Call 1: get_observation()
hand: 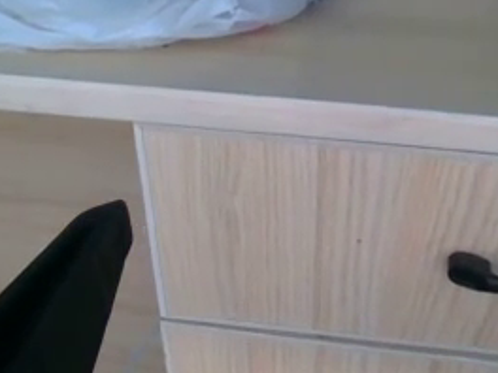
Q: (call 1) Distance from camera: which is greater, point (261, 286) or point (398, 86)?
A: The more distant is point (261, 286).
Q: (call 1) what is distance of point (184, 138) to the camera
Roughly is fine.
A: The depth is 31 cm.
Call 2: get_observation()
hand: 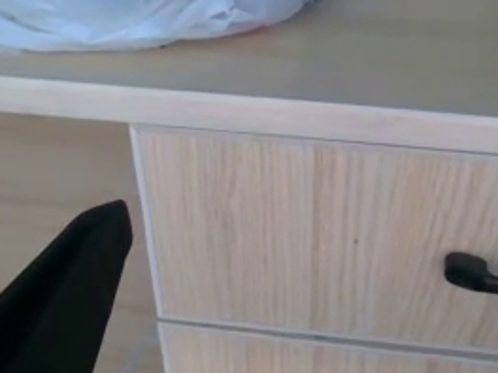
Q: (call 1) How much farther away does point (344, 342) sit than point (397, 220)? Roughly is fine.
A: Roughly 6 cm farther from the camera.
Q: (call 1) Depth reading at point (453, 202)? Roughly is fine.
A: I'd say 30 cm.
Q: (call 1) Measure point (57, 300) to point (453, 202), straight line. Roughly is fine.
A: Somewhere around 24 cm.
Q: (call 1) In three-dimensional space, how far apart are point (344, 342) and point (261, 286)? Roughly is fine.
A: I'd say 6 cm.
